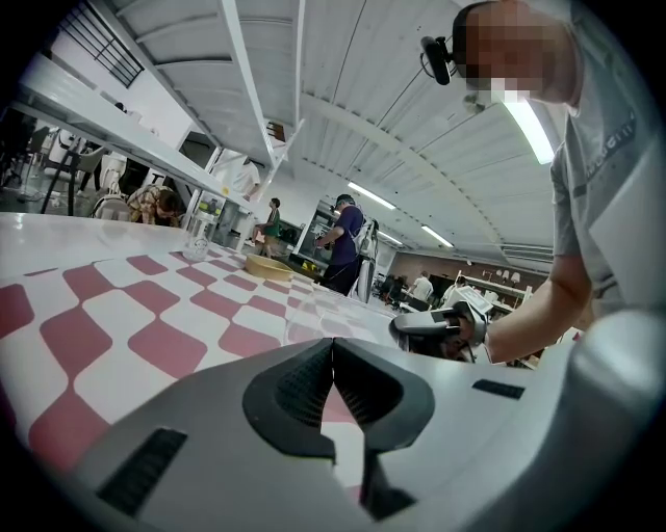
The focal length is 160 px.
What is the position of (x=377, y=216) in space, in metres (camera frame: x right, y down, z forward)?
(1.325, -1.418, 4.469)

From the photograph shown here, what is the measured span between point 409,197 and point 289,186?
349.8cm

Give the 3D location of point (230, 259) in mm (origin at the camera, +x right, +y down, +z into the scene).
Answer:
(-373, -19, 519)

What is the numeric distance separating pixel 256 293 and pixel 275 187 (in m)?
5.102

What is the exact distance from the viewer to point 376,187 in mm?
3651

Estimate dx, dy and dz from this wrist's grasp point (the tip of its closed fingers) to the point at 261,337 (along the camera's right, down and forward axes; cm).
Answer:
(-11.9, 6.1, 11.2)

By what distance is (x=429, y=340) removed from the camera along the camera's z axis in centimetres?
20.7

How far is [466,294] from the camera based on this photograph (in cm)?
22.4

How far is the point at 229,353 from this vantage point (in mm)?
160

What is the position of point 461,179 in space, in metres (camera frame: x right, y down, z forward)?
(2.135, -1.414, 1.991)

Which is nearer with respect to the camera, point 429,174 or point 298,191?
point 429,174

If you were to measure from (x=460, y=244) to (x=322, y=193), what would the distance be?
4659 mm

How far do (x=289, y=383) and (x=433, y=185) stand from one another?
3.534 m

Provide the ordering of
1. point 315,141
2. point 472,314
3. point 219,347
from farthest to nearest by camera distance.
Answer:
point 315,141 → point 472,314 → point 219,347

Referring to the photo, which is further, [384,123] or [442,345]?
[384,123]

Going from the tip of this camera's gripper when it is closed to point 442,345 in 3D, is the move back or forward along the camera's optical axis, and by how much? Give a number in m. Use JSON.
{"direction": "forward", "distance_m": 0.096}

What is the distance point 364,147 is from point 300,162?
6.641 feet

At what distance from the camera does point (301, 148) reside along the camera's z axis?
313.3cm

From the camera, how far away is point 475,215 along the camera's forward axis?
2417 millimetres

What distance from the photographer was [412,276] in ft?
15.952

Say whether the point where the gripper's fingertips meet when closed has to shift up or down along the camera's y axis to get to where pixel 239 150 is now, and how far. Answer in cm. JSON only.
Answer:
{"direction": "up", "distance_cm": 102.6}

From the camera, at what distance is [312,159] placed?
3.488 m

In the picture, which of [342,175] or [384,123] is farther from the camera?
[342,175]

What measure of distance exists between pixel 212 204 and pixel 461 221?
4.504 meters

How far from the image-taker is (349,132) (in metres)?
2.199

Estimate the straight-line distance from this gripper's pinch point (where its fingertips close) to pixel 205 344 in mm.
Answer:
176

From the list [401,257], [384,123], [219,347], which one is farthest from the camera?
[401,257]
